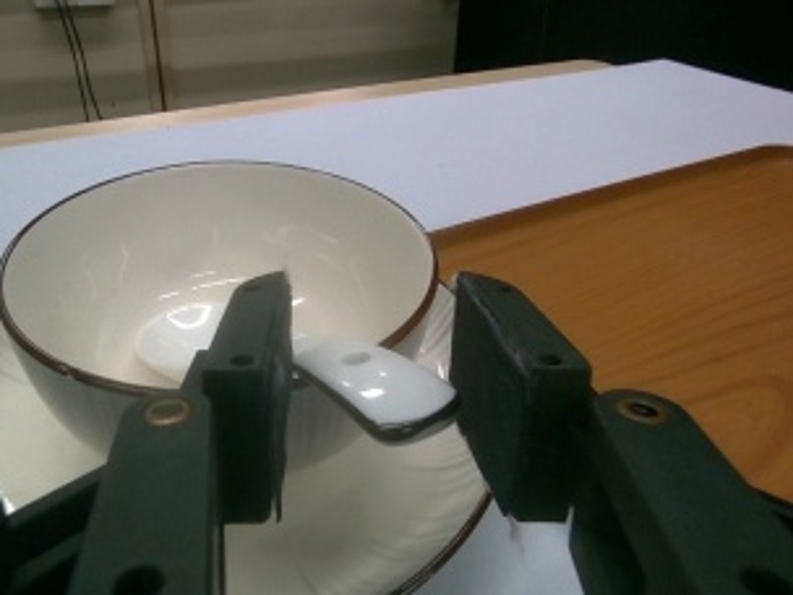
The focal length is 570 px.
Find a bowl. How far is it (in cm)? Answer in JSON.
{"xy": [131, 259], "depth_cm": 19.1}
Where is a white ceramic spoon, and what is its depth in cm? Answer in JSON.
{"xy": [392, 395], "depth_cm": 8.1}
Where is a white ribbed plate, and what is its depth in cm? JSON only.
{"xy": [384, 502], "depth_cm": 16.2}
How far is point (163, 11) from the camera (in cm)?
134.7
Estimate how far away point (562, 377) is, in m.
0.07
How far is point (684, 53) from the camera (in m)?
1.15
